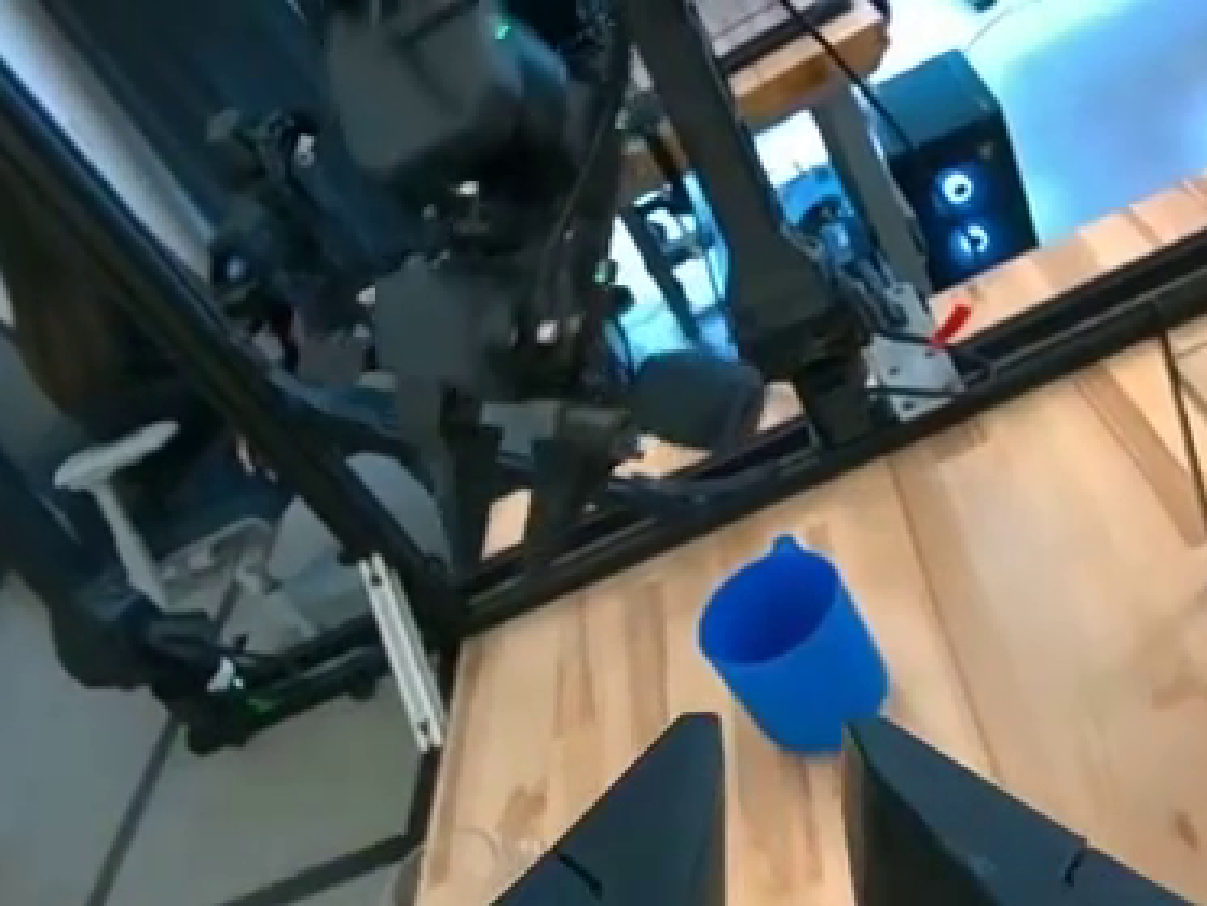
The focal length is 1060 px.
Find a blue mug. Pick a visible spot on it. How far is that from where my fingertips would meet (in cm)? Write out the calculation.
Where the fingertips would meet: at (812, 760), depth ≈ 10.9 cm
Blue mug: at (771, 616), depth ≈ 60.6 cm
Forward = object depth - fingertip depth = 60.6 - 10.9 = 49.7 cm
Right of the fingertips ≈ 2.5 cm
Down from the fingertips ≈ 0.2 cm
Straight-line distance = sqrt(forward^2 + right^2 + down^2) = sqrt(49.7^2 + 2.5^2 + 0.2^2) = 49.8 cm
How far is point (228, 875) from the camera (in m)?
2.205
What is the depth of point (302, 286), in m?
1.830
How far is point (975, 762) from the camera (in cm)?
55.0
